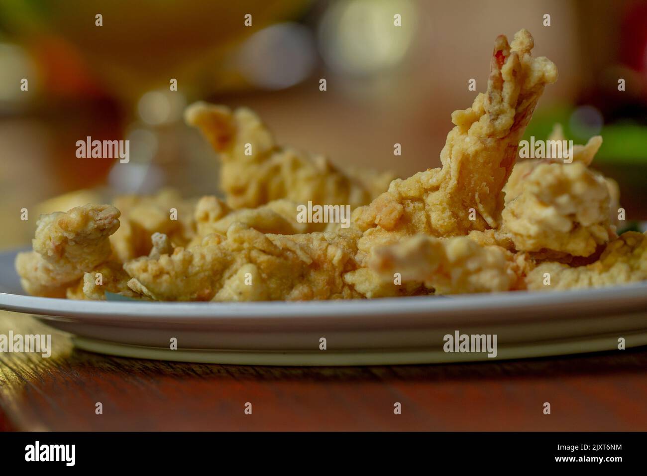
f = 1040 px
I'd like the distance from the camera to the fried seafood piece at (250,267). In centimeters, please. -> 36.3
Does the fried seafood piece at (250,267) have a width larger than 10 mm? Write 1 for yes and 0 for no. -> 1
